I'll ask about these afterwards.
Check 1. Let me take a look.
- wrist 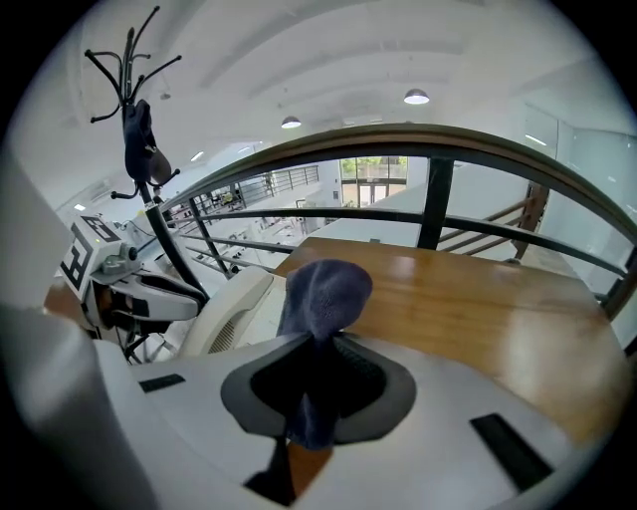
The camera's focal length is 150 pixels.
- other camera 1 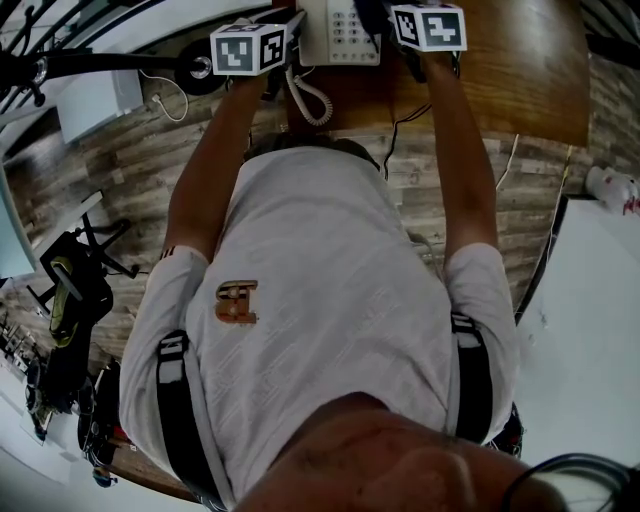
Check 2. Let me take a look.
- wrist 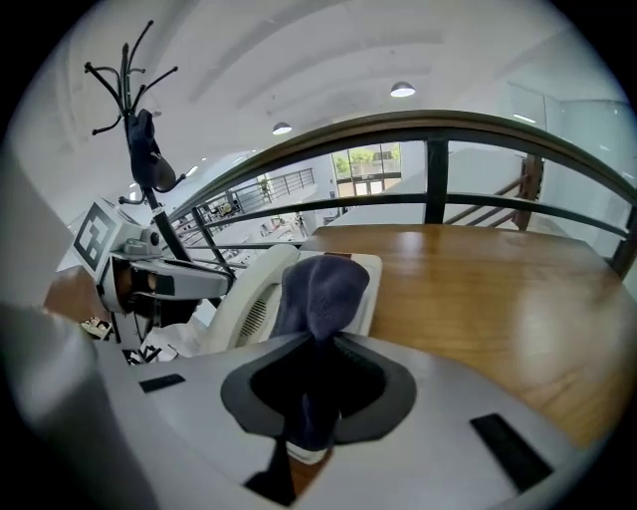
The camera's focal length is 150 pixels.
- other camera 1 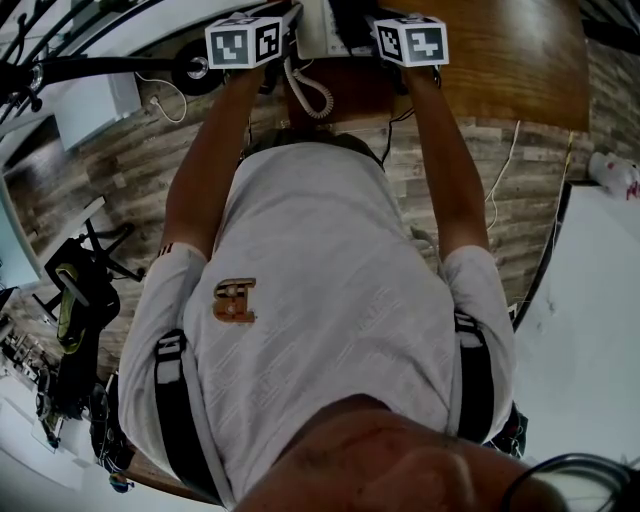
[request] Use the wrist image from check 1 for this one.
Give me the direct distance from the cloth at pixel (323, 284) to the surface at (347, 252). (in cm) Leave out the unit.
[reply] 25.7
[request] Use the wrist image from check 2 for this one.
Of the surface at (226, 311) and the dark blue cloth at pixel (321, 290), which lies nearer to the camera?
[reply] dark blue cloth at pixel (321, 290)
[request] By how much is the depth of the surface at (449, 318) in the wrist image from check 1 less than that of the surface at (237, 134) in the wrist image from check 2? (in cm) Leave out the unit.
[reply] 371.6
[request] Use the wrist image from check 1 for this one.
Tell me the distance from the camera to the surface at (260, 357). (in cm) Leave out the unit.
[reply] 6.8
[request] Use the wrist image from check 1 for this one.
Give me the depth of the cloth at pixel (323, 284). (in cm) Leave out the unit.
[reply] 11.3
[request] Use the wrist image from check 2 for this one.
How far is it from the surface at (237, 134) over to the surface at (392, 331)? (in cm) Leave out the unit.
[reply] 640.7
